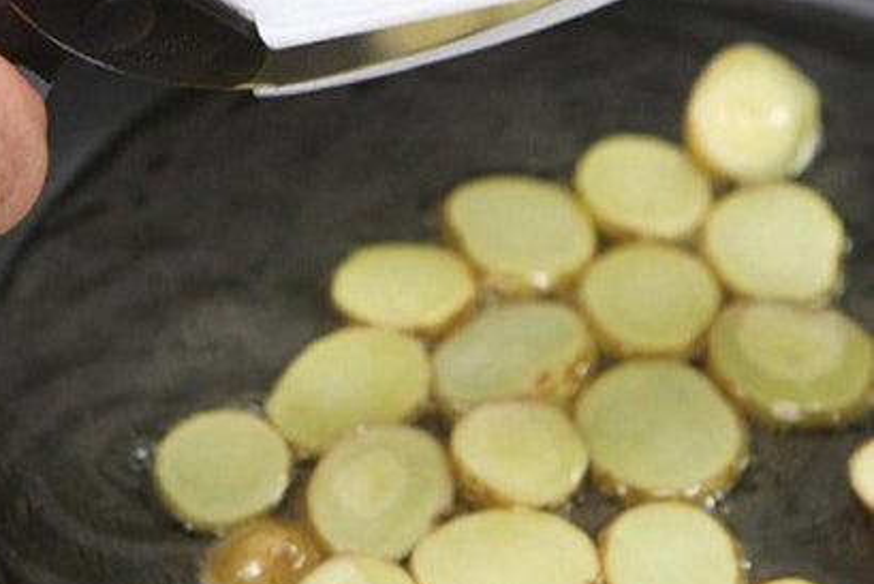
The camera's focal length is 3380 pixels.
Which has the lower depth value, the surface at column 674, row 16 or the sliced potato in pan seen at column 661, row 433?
The sliced potato in pan seen at column 661, row 433 is in front.

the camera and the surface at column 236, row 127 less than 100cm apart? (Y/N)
Y

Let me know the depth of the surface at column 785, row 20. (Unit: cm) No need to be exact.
I'd estimate 78cm.

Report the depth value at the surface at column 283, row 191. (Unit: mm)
739mm.

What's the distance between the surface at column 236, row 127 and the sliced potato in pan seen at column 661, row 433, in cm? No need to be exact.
About 13cm, straight-line.

